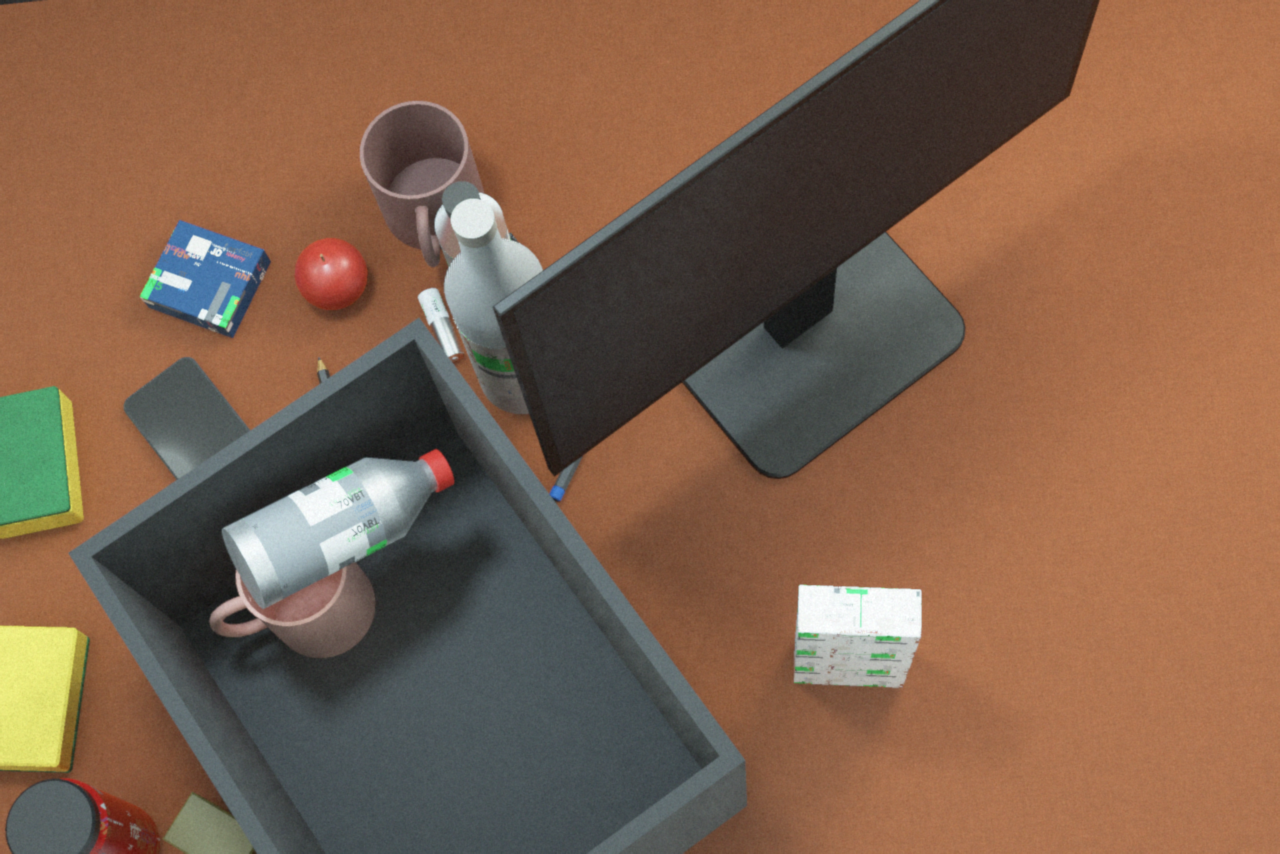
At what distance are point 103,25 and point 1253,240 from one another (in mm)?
1045

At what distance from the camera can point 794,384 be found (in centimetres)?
156.7

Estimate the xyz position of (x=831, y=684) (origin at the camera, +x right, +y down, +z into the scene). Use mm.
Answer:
(152, 204, 1491)

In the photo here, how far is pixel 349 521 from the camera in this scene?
4.512ft

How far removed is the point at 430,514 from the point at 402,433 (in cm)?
8.9

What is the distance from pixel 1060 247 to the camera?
5.262 feet

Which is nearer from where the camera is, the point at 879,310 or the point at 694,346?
the point at 694,346

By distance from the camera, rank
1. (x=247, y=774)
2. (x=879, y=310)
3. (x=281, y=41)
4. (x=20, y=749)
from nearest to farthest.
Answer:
(x=247, y=774)
(x=20, y=749)
(x=879, y=310)
(x=281, y=41)

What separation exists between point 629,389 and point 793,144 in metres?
0.252

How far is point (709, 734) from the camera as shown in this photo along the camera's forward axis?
49.80 inches

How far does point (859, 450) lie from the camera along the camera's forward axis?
155.5 centimetres

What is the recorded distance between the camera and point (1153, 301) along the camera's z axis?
1583 millimetres

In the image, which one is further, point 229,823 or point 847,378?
point 847,378

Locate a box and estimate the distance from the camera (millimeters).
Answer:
(205, 278), 1613 millimeters

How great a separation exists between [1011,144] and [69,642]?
35.23 inches

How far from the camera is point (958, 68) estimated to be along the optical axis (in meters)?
1.295

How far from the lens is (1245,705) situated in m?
1.468

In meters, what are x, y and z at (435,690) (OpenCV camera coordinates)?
(-0.164, 0.211, 1.507)
